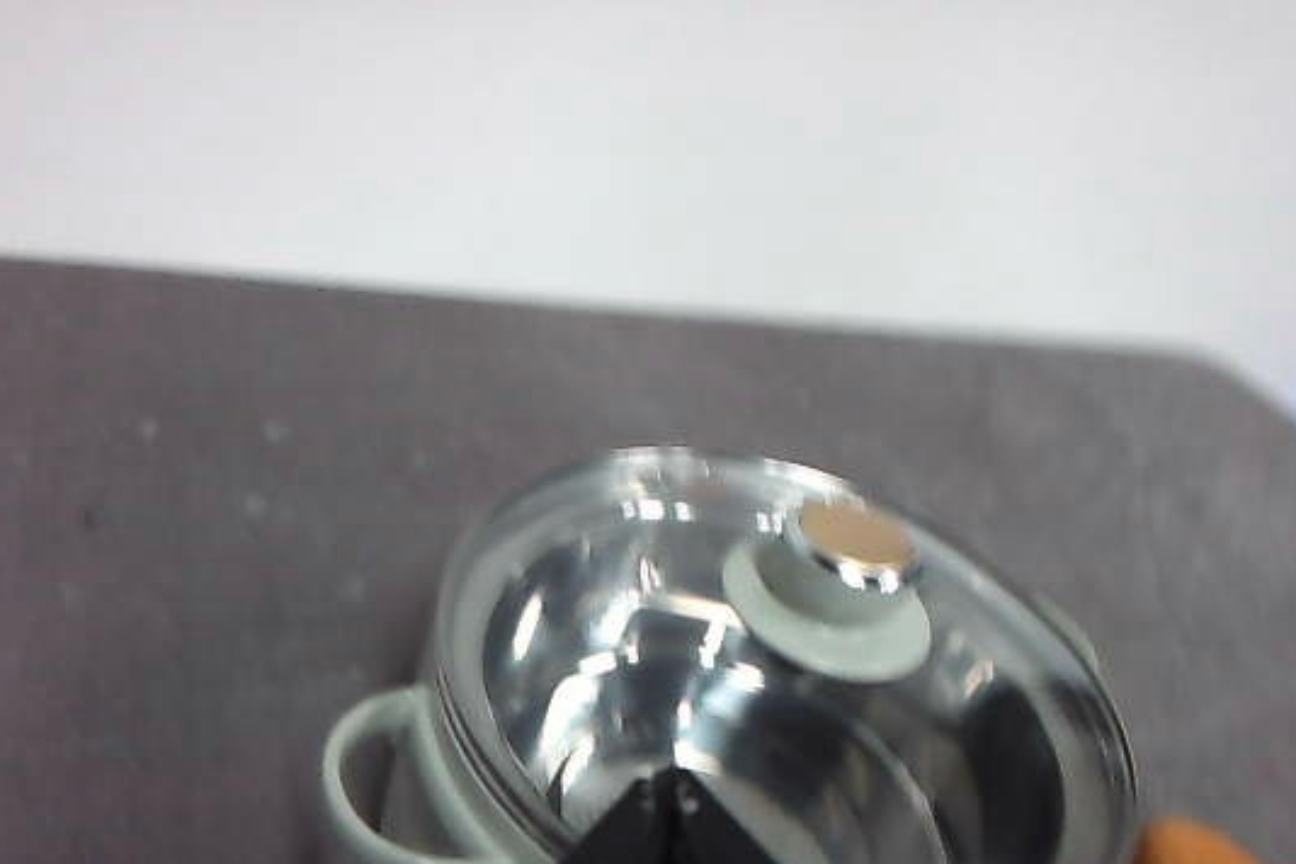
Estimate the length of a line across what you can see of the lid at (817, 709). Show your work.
Physical span ≈ 23.6 cm
Endpoints: (447, 572), (1132, 826)
Apparent span = √((1132 - 447)² + (826 - 572)²) = 731 px
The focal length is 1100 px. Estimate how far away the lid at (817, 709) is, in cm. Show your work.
Depth = focal length × physical span / apparent span = 1100 × 23.6 / 731 = 35.5 cm
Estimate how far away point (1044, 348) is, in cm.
106.4
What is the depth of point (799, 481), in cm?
45.4
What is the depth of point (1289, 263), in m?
1.129
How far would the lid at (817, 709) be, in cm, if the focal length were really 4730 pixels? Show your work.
Depth = focal length × physical span / apparent span = 4730 × 23.6 / 731 = 152.7 cm
